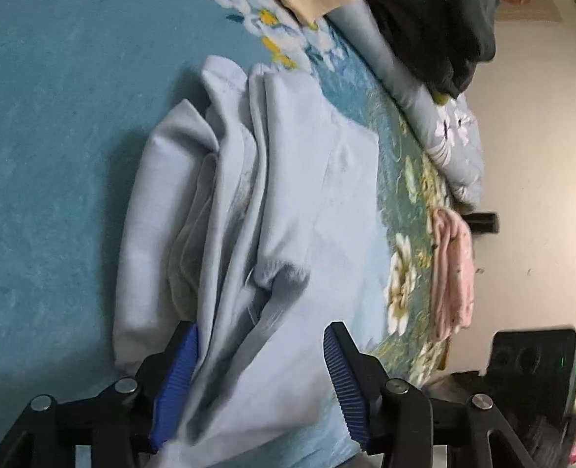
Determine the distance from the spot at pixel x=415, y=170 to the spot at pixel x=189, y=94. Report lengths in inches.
Around 20 inches.

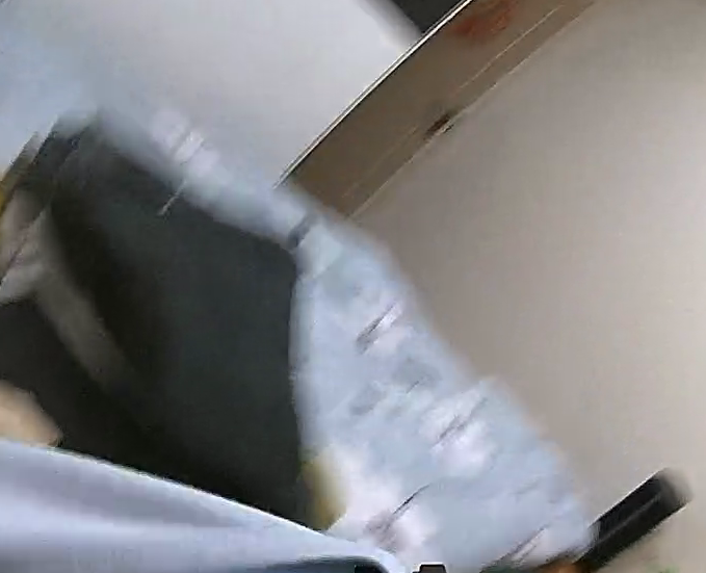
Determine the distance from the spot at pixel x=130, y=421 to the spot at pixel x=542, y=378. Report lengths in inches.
Around 87 inches.

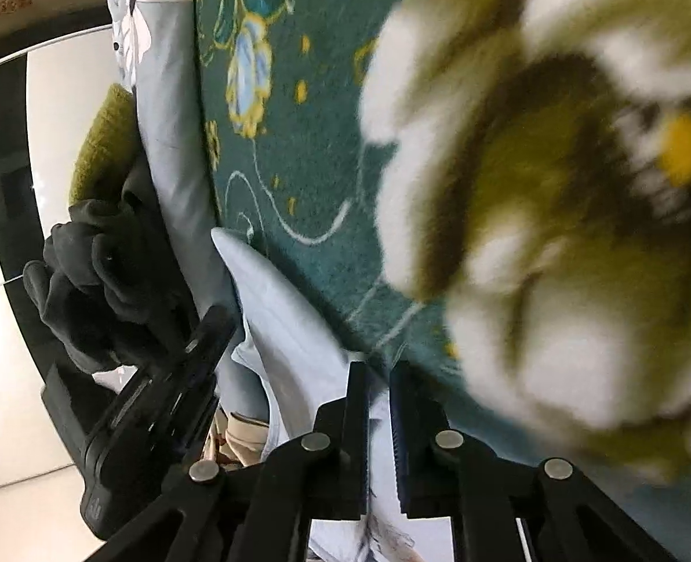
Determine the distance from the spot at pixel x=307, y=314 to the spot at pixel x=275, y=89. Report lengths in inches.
Around 4 inches.

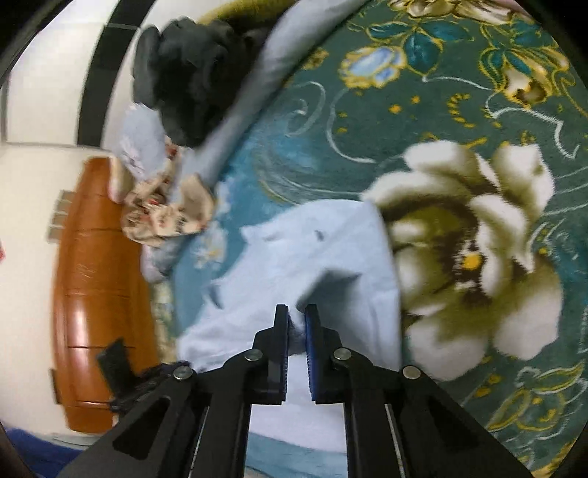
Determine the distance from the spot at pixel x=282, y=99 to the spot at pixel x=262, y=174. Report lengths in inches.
Around 5 inches.

